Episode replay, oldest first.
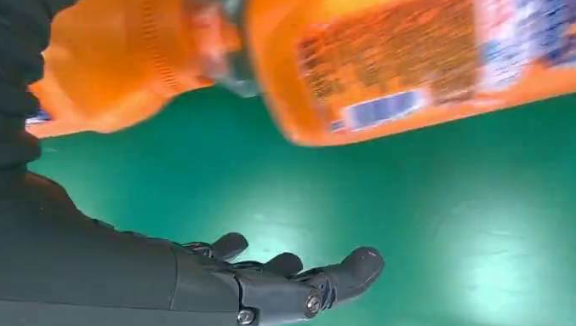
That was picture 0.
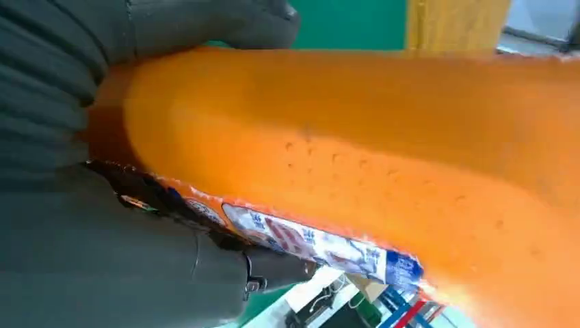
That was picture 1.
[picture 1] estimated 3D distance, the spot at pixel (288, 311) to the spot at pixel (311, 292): 12 centimetres.
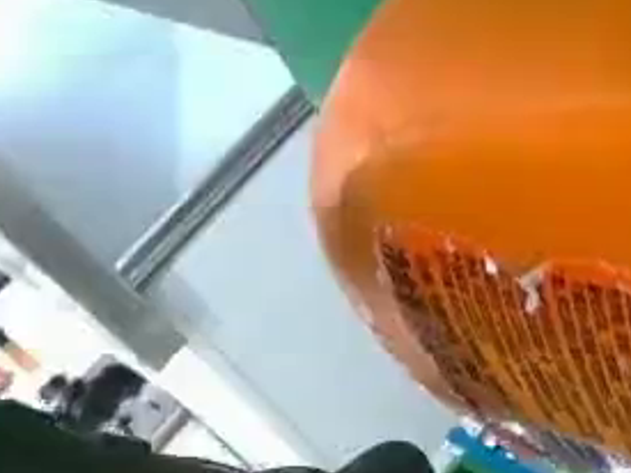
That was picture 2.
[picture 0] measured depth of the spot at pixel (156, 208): 33 centimetres.
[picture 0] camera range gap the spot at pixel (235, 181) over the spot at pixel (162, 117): 4 centimetres.
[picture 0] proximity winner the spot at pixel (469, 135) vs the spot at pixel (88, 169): The spot at pixel (469, 135).
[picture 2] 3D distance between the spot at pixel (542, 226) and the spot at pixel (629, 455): 3 centimetres.
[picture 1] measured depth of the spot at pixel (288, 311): 96 centimetres.
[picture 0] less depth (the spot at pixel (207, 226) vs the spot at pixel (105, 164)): The spot at pixel (105, 164).
